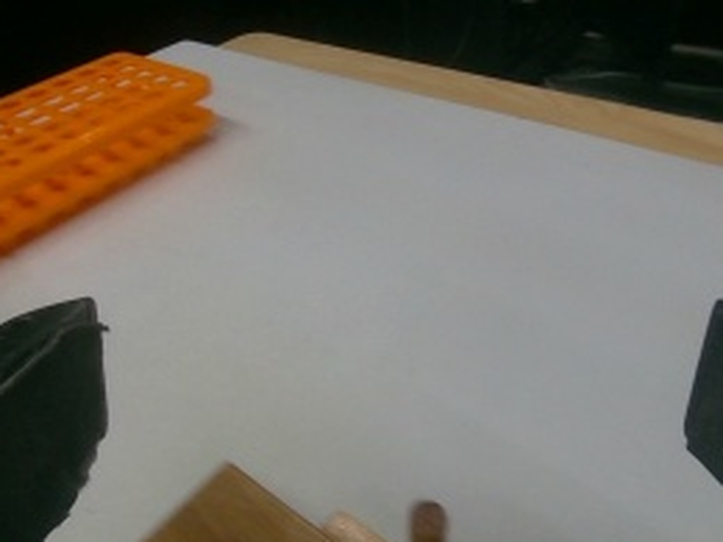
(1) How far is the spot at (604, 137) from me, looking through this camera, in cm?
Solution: 45.6 cm
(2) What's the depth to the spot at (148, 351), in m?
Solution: 0.295 m
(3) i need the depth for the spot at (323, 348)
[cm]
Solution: 28.9 cm
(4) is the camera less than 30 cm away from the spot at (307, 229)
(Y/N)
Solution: N
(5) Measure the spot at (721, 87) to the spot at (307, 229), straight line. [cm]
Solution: 189.2 cm
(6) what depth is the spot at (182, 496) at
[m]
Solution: 0.233 m
